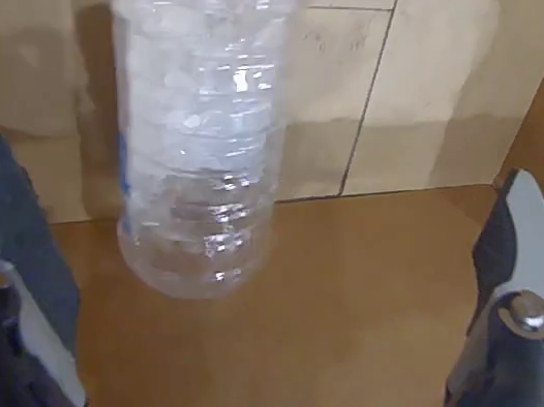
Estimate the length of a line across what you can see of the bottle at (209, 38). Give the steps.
Physical span ≈ 5.9 cm
Endpoints: (113, 41), (289, 36)
Span in pixels = √((289 - 113)² + (41 - 36)²) = 176 px
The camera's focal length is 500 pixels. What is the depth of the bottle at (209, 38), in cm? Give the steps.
Depth = focal length × physical span / span in pixels = 500 × 5.9 / 176 = 16.8 cm
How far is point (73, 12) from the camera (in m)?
0.196
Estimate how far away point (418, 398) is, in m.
0.194
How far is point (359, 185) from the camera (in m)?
0.291
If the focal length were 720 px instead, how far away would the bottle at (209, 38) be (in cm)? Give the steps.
Depth = focal length × physical span / span in pixels = 720 × 5.9 / 176 = 24.1 cm
